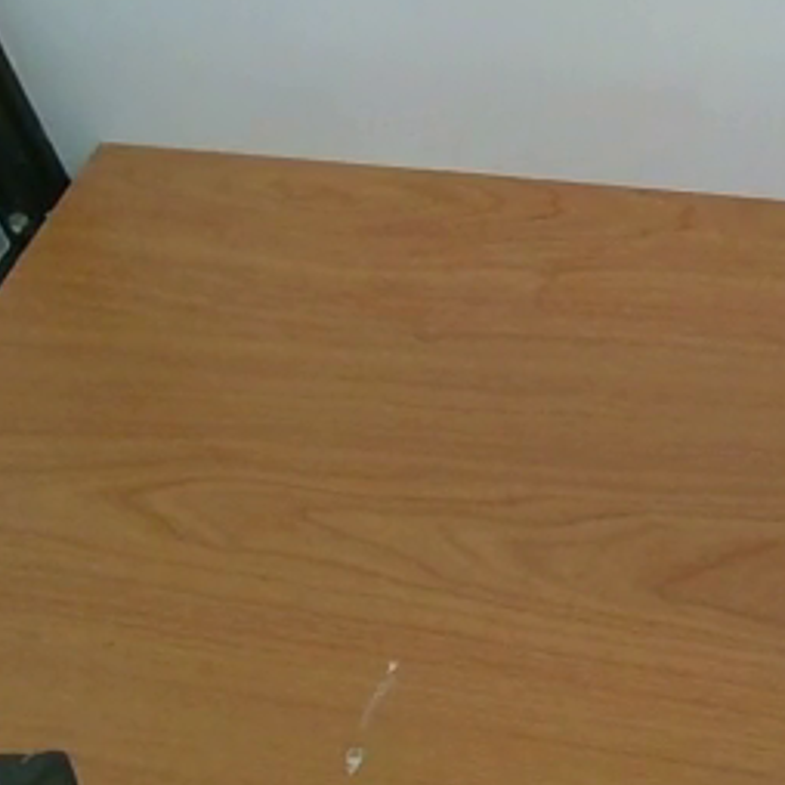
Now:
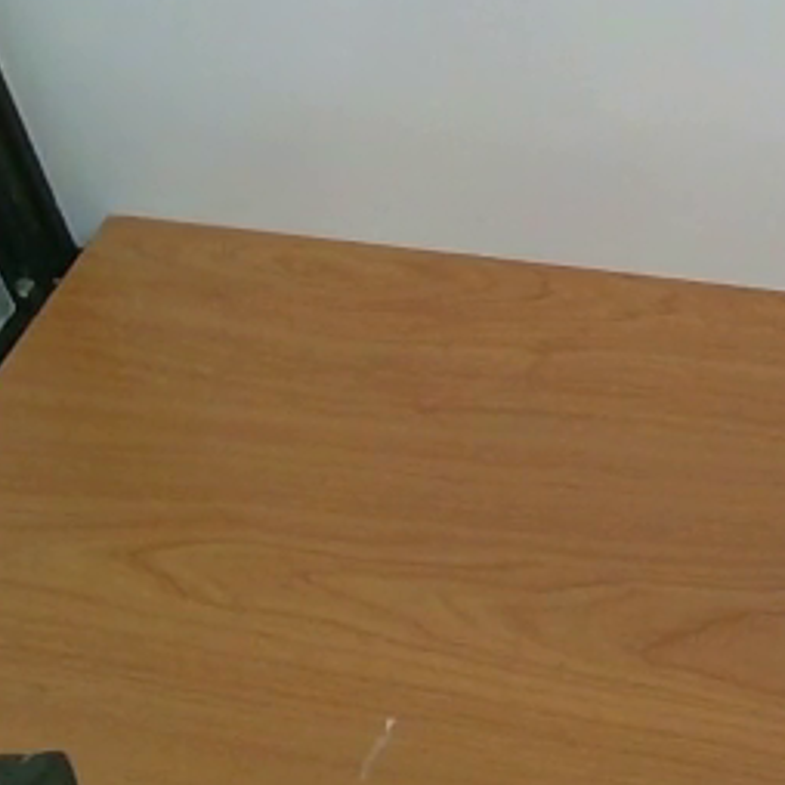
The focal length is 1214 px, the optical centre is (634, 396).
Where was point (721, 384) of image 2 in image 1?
[742, 303]
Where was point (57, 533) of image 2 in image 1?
[47, 475]
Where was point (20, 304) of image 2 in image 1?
[13, 239]
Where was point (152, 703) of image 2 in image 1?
[146, 650]
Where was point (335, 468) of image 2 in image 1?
[335, 401]
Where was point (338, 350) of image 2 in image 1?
[338, 278]
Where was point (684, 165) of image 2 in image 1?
[698, 68]
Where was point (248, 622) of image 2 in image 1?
[245, 564]
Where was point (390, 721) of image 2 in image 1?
[393, 665]
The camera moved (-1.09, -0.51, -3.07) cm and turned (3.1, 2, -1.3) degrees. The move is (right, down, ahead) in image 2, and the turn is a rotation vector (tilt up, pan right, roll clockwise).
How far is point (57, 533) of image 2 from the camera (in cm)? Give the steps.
Same point in image 1: (47, 475)
Lens distortion: small
Without the rotation = (47, 475) rotated by (-3.1, -2, 1.3) degrees = (-12, 529)
Parallax in x = -12 - 57 = -69 px
Pixels from centre = -12 - 634 = -646 px
Depth = (focal length · move right - pixels from centre · move ahead) / parallax = (1214 · (-1.09) - (-646) · (-3.07)) / (-69) = (-1323.26 - 1983.22) / (-69) = -3306.48 / (-69) = 47.9 cm
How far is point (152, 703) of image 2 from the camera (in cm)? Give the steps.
Same point in image 1: (146, 650)
Lens distortion: small
Without the rotation = (146, 650) rotated by (-3.1, -2, 1.3) degrees = (83, 712)
Parallax in x = 83 - 152 = -69 px
Pixels from centre = 83 - 634 = -551 px
Depth = (focal length · move right - pixels from centre · move ahead) / parallax = (1214 · (-1.09) - (-551) · (-3.07)) / (-69) = (-1323.26 - 1691.57) / (-69) = -3014.83 / (-69) = 43.7 cm
